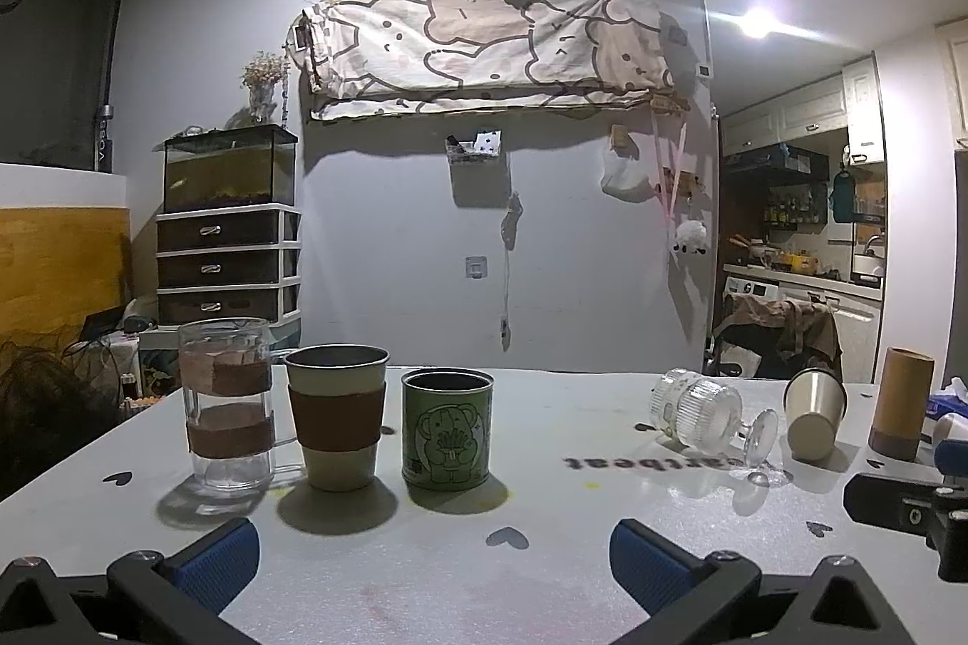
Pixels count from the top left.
(1) Is the green tin cup at (448, 439) wider than 100 mm across?
Solution: no
(2) Is the sleeved paper cup at (336, 426) narrow enough for the fingers, given they open to 40 mm?
Solution: no
(3) From the sleeved paper cup at (336, 426) to the green tin cup at (448, 439): what is the 3D move in camera-relative left/right, up/down and forward/back? Report lengths in millimetres.
Solution: right: 81, down: 11, forward: 22
